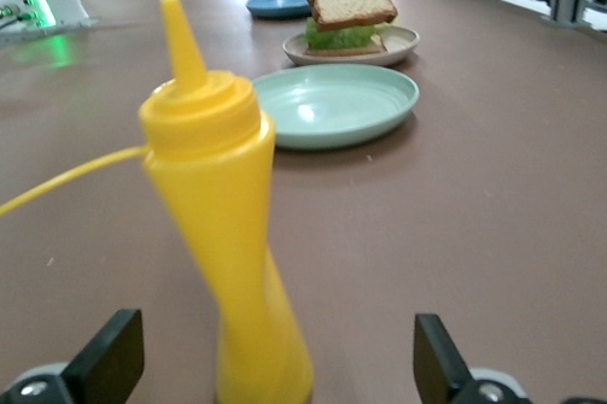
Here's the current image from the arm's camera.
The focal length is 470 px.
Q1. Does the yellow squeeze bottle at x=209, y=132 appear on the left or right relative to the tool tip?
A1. That's left.

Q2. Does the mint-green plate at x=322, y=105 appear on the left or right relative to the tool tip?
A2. That's right.

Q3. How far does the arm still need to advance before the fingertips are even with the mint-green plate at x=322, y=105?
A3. Roughly 364 mm ahead of the tips.

